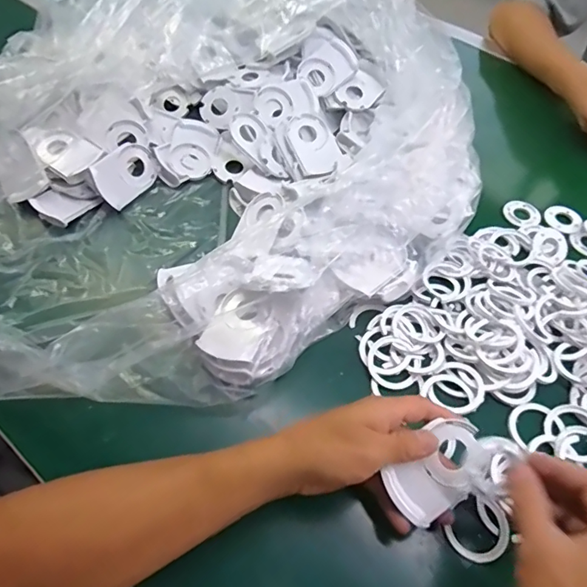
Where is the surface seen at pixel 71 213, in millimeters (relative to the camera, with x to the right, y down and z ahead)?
(-263, -95, 557)

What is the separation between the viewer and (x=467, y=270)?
1.711ft

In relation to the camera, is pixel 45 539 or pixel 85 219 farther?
pixel 85 219

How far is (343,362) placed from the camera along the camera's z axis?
1.528 feet

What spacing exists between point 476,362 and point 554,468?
0.454 feet

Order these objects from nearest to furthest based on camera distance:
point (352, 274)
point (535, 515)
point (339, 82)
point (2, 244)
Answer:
point (535, 515)
point (352, 274)
point (2, 244)
point (339, 82)

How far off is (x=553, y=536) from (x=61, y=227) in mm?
559

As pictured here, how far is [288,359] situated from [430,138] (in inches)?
11.64

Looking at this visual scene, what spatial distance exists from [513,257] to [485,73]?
551 millimetres

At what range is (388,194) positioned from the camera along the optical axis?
0.486m

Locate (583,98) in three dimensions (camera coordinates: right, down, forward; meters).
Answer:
(0.393, -0.264, 0.636)

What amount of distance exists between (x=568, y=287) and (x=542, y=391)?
0.129 m

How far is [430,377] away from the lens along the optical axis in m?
0.449

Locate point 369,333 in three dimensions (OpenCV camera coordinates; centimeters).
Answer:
(7.7, 4.1, 47.5)

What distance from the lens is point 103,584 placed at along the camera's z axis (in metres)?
0.325

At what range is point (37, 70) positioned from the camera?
0.490 meters

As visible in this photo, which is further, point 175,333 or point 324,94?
point 324,94

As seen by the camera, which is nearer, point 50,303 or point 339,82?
point 50,303

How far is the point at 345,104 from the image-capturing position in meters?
0.638

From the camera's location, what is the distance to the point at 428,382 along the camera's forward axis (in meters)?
0.447

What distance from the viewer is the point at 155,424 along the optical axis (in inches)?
17.58

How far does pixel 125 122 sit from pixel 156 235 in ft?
0.520

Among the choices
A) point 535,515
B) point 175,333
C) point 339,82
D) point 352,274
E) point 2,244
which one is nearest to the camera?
point 535,515
